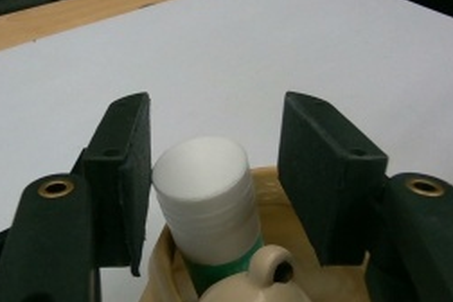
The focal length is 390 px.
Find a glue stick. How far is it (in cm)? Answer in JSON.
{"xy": [200, 175], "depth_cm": 9.9}
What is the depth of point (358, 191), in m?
0.081
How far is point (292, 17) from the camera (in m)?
0.411
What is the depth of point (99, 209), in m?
0.081
